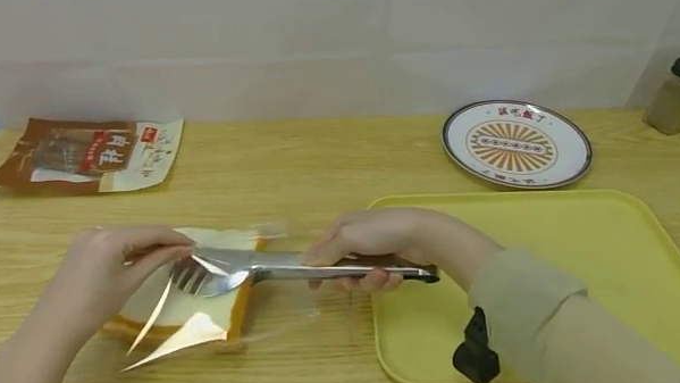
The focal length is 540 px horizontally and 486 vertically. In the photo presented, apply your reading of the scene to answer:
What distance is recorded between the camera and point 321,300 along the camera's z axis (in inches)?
20.55

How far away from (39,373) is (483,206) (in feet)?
1.319

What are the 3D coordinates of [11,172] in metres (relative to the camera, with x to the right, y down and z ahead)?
(-0.378, -0.024, 0.624)

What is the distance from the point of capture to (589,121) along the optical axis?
27.56 inches

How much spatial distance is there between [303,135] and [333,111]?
0.056m

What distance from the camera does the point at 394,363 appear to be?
0.475m

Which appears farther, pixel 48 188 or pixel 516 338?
pixel 48 188

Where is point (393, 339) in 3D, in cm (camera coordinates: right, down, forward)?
(4.5, 13.5, 48.6)

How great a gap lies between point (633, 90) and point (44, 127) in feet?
2.511

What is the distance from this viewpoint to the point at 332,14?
57.5 centimetres

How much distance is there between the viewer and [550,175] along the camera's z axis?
2.066 ft

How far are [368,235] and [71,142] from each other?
0.427 metres

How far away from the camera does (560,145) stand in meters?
0.663

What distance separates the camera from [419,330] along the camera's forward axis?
0.489 m

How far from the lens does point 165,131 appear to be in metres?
0.696

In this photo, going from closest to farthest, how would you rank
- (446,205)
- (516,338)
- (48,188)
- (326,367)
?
(516,338)
(326,367)
(446,205)
(48,188)

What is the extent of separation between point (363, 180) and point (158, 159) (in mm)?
250

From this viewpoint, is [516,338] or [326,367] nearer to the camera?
[516,338]

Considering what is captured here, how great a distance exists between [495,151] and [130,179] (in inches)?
17.09

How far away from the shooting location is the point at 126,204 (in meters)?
0.597

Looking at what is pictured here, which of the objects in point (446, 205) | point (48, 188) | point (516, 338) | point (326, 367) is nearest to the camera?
point (516, 338)

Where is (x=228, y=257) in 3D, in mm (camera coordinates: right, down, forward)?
(-96, 62, 486)
